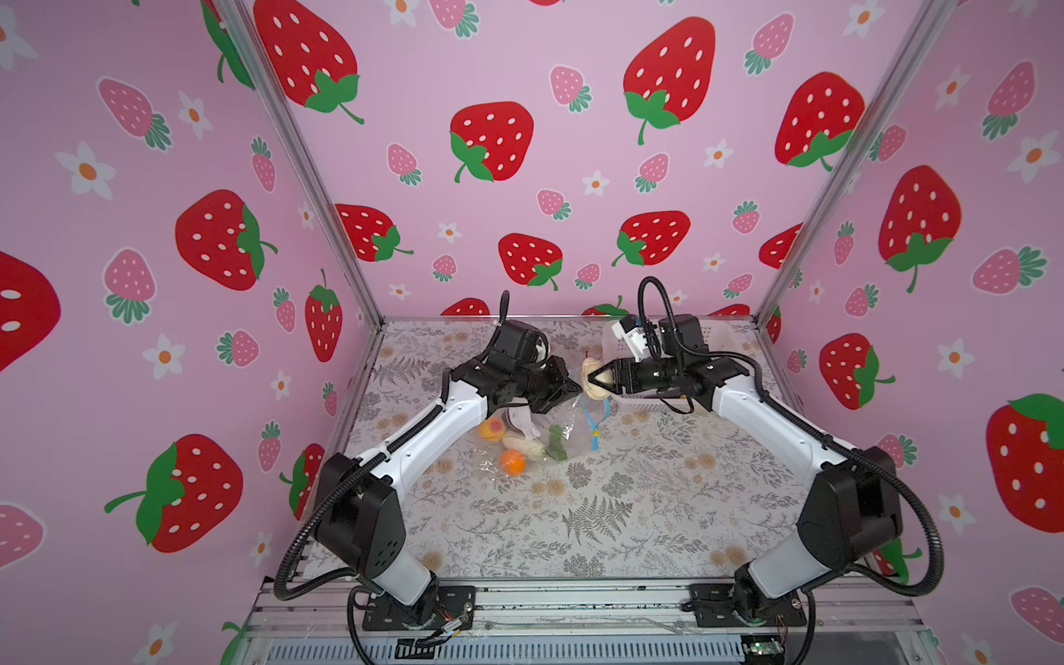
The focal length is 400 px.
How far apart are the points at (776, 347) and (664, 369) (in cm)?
69.9
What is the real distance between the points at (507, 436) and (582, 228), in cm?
56.2
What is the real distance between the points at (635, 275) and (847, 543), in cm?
84.7
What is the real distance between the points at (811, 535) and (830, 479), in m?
0.090
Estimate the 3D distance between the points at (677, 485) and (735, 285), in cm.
63.4
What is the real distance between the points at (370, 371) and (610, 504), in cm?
74.0
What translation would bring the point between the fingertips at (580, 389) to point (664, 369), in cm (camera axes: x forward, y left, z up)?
-8.2, -14.4, 4.2
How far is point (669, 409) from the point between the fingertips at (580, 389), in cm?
17.2
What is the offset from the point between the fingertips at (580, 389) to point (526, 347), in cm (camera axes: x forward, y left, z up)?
-14.8, 10.0, 8.1
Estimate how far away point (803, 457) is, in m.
0.483
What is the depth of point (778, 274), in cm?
114.8
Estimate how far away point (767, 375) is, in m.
1.111
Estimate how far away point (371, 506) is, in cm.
42.7
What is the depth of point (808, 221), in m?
1.017
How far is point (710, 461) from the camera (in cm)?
94.6
